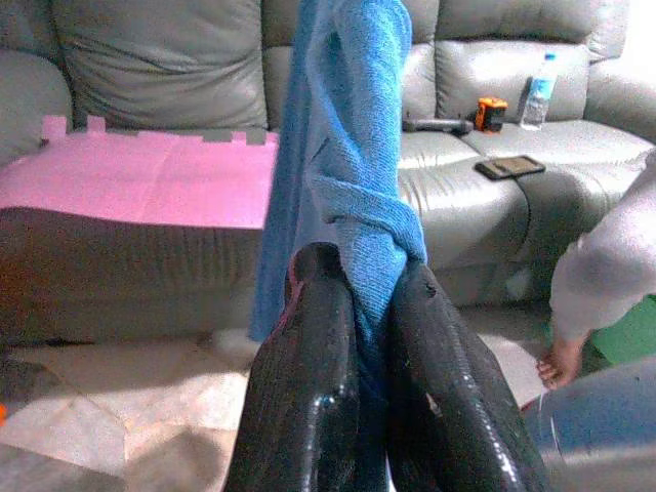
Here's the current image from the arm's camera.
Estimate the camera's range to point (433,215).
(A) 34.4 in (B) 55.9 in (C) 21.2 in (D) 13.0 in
A
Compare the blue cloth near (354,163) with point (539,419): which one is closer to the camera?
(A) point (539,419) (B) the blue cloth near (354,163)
B
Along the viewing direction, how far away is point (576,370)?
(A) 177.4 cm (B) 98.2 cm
B
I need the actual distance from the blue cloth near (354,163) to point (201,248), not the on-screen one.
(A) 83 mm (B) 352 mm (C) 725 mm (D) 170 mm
C
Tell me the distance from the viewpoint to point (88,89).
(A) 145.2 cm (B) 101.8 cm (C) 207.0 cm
B
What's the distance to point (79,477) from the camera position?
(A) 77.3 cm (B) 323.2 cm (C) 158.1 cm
A
